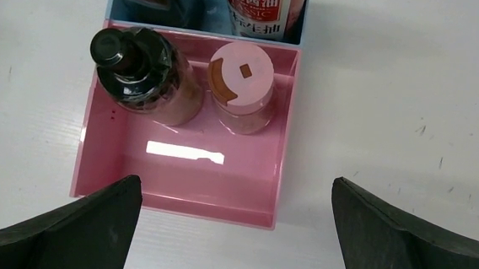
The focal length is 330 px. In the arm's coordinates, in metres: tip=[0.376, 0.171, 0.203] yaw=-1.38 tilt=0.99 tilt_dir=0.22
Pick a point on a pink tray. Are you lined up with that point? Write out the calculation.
Pink tray: at (200, 169)
Where the gripper would land if lowered vertically: (251, 181)
Error right in the image ≈ -0.053 m
Error up in the image ≈ 0.011 m
Image right, in the arm's axes = (cos(yaw), sin(yaw)) = (cos(-1.38), sin(-1.38)) = (0.190, -0.982)
Image up, in the arm's axes = (-sin(yaw), cos(yaw)) = (0.982, 0.190)
Move = error right · image right + error up · image up = -0.053 · (0.190, -0.982) + 0.011 · (0.982, 0.190) = (0.001, 0.054) m
Target = tip + move = (0.376, 0.171) + (0.001, 0.054) = (0.377, 0.225) m
Distance to move = √(0.001² + 0.054²) = 0.054 m
Lined up (within 0.02 m)? 0.054 ≥ 0.02, so no
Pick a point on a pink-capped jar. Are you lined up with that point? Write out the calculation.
Pink-capped jar: at (241, 68)
Where the gripper would land if lowered vertically: (251, 181)
Error right in the image ≈ -0.003 m
Error up in the image ≈ 0.078 m
Image right, in the arm's axes = (cos(yaw), sin(yaw)) = (cos(-1.38), sin(-1.38)) = (0.190, -0.982)
Image up, in the arm's axes = (-sin(yaw), cos(yaw)) = (0.982, 0.190)
Move = error right · image right + error up · image up = -0.003 · (0.190, -0.982) + 0.078 · (0.982, 0.190) = (0.076, 0.018) m
Target = tip + move = (0.376, 0.171) + (0.076, 0.018) = (0.452, 0.189) m
Distance to move = √(0.076² + 0.018²) = 0.078 m
Lined up (within 0.02 m)? 0.078 ≥ 0.02, so no
